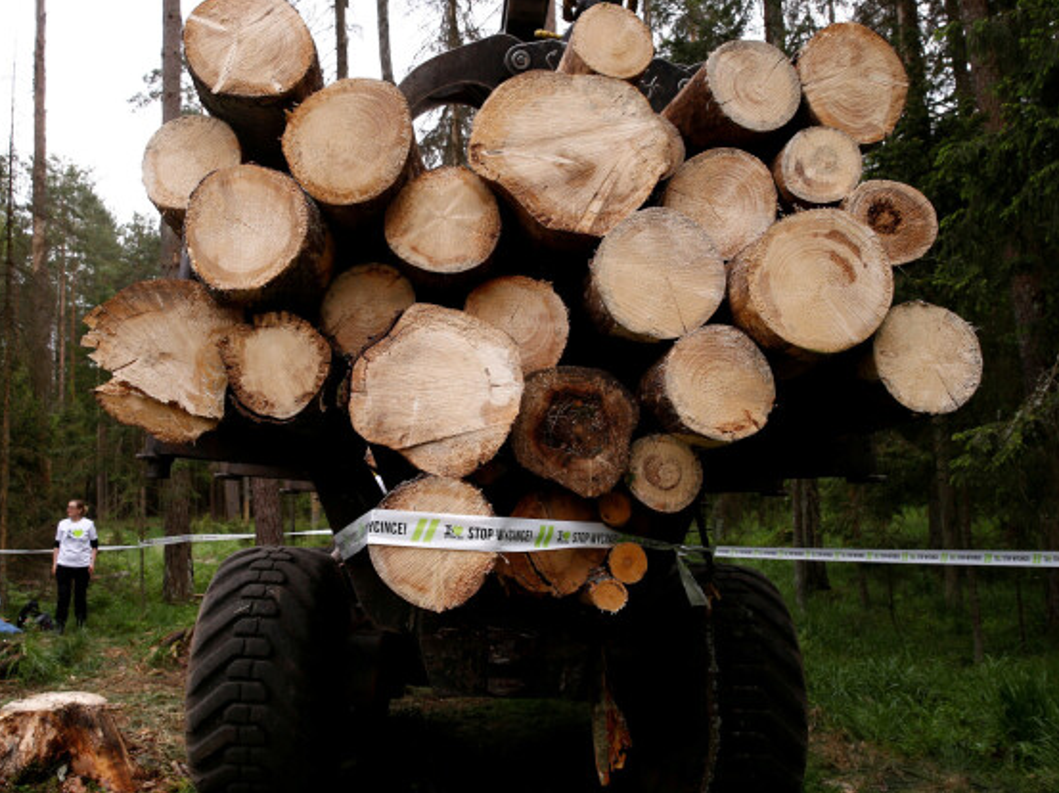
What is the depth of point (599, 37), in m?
3.113
